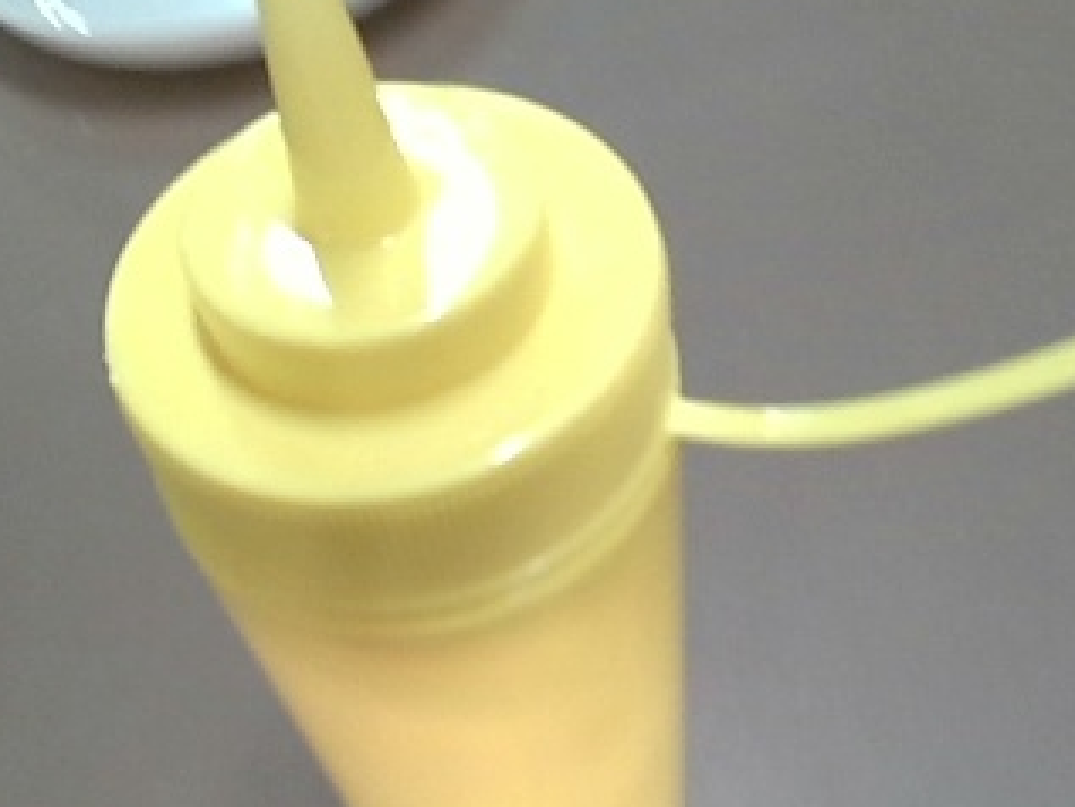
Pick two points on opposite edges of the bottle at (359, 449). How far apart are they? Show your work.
Actual span ~ 5.6 cm
Endpoints: (146, 456), (675, 441)
Span in the image = sqrt((675 - 146)**2 + (456 - 441)**2) = 529 px
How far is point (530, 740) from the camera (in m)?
0.167
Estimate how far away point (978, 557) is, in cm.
29.5
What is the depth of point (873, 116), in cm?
37.4
